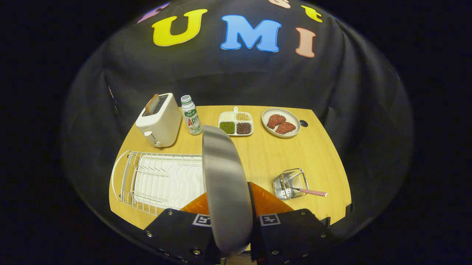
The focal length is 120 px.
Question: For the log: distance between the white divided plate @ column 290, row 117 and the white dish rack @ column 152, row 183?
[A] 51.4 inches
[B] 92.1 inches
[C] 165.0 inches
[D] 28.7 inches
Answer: D

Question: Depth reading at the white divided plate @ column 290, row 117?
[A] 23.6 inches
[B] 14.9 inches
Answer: A

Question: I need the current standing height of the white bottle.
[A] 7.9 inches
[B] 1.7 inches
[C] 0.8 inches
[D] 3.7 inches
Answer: A

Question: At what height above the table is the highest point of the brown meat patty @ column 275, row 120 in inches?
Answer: 0.9 inches.

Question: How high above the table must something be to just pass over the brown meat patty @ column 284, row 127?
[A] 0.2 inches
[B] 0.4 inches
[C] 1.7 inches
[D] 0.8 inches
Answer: D

